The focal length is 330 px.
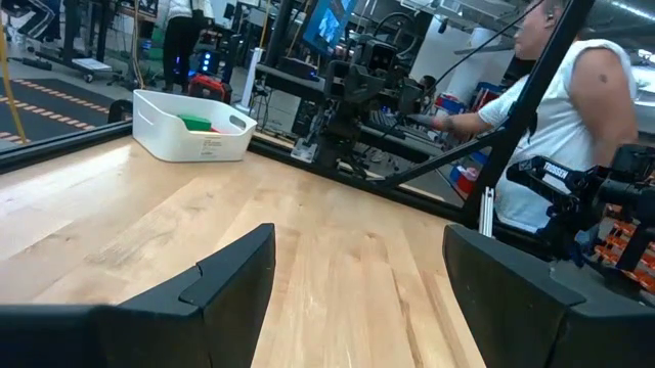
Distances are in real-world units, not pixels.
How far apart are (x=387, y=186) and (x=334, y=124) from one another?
195mm

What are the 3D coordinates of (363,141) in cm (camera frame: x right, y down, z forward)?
(9.0, -12.3, 89.3)

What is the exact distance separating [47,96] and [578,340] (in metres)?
3.856

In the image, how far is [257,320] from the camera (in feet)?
0.289

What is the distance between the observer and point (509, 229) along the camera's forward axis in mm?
796

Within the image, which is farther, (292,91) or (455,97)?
(455,97)

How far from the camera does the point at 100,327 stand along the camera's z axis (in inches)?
1.47

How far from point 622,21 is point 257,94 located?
15.134ft

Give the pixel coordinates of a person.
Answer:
(558, 113)

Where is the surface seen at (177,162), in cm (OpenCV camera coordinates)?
(-26.1, -4.3, 56.6)

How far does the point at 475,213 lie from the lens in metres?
0.770

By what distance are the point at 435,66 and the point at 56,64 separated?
4499 millimetres

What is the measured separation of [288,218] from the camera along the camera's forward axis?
52.0 centimetres

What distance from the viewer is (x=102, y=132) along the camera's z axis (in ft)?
1.755

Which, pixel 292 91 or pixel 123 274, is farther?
pixel 292 91

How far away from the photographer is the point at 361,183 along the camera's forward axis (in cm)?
76.1

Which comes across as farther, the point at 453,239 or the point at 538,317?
the point at 453,239

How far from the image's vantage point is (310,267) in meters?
0.418
